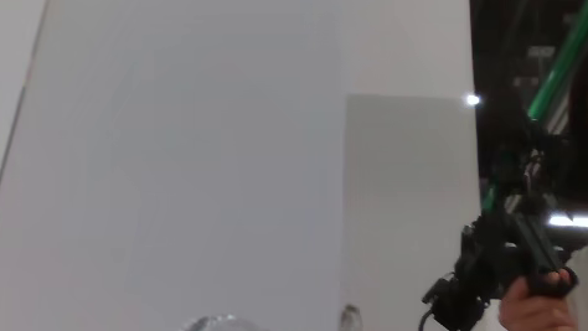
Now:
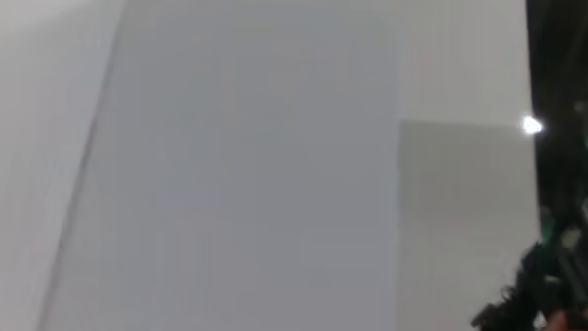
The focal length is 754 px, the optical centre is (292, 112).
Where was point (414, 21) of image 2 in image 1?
out of view
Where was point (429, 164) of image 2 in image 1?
[374, 138]
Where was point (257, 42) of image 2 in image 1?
[197, 11]
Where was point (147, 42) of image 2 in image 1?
[79, 11]
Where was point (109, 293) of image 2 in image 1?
[42, 273]
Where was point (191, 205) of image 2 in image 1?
[129, 180]
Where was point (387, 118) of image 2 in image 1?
[331, 89]
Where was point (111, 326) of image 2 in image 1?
[44, 307]
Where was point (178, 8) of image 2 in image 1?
out of view
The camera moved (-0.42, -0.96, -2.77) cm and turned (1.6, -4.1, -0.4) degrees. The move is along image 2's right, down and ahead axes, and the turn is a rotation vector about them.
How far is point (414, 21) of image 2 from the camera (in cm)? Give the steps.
In image 1: out of view, so can't triangulate
Depth by eye ~ 220.4 cm
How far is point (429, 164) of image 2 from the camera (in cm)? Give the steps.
In image 1: (374, 138)
Lens distortion: small
With the camera's turn undone = (374, 138) rotated by (-1.6, 4.1, 0.4) degrees = (429, 160)
Parallax in y = 160 - 164 = -4 px, too small to triangulate
Depth by eye ~ 197.3 cm
